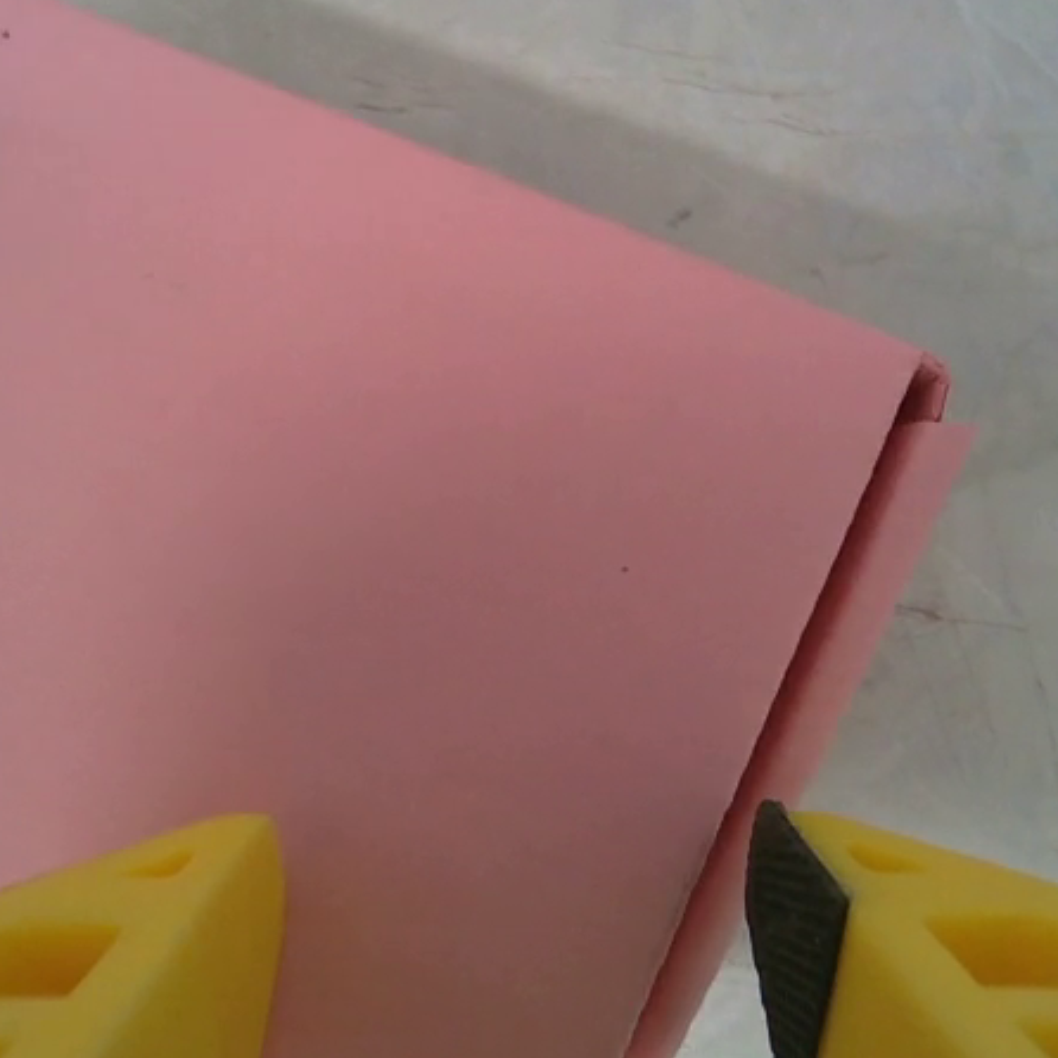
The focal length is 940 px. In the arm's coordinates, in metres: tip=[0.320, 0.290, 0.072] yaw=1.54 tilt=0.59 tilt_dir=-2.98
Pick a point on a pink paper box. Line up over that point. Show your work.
Pink paper box: at (511, 655)
Where the gripper would land: (523, 852)
Gap right in the image ≈ -0.001 m
Gap up in the image ≈ 0.020 m
Image right, in the arm's axes = (cos(yaw), sin(yaw)) = (cos(1.54), sin(1.54)) = (0.031, 1.000)
Image up, in the arm's axes = (-sin(yaw), cos(yaw)) = (-1.000, 0.031)
Move = gap right × image right + gap up × image up = -0.001 × (0.031, 1.000) + 0.020 × (-1.000, 0.031) = (-0.020, 0.000) m
Target = tip + move = (0.320, 0.290) + (-0.020, 0.000) = (0.300, 0.290) m
Length of the move = √((-0.020)² + 0.000²) = 0.02000 m
Already lined up (within 0.02 m)? 0.02000 ≥ 0.02, so no
